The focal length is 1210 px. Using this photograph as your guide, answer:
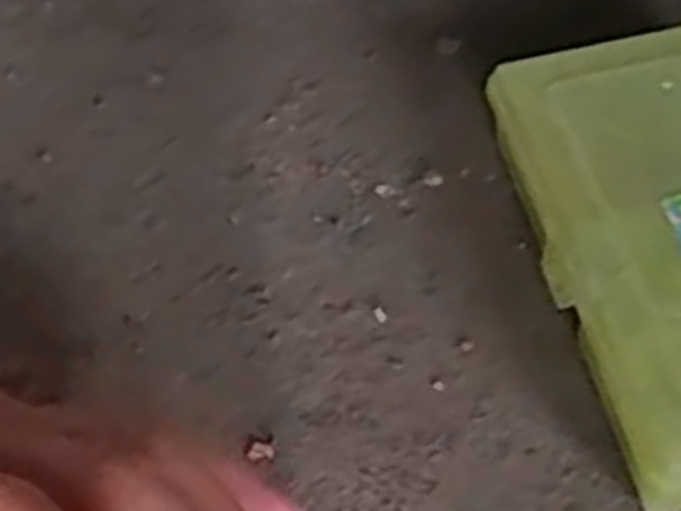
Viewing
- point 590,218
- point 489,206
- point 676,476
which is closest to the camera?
point 676,476

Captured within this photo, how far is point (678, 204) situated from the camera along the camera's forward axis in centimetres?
38.5

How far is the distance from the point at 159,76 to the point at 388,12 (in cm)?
10.3

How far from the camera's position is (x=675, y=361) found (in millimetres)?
354

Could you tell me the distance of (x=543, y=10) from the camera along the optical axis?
511 mm

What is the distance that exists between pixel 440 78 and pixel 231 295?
13.8 centimetres

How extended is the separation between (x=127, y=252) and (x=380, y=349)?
0.326 feet

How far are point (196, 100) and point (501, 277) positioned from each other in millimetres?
142

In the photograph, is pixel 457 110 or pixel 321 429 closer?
pixel 321 429

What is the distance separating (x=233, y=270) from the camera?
430 mm

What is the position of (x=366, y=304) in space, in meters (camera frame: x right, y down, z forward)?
(0.009, 0.017, 0.422)

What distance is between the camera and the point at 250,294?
42.3cm

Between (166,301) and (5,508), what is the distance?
0.223 metres

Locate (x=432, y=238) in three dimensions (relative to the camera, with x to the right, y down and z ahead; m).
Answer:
(0.034, -0.006, 0.442)

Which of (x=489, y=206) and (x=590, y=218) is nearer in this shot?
(x=590, y=218)

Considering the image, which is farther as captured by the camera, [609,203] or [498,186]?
[498,186]

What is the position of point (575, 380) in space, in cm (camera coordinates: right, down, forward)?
(7.9, 4.2, 40.2)

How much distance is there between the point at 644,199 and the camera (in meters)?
0.390

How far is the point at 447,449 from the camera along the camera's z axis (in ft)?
1.273

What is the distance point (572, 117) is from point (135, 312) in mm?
165

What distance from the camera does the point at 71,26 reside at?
503mm

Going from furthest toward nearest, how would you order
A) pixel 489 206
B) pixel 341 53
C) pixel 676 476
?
pixel 341 53 → pixel 489 206 → pixel 676 476

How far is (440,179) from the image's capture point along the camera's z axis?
0.458m
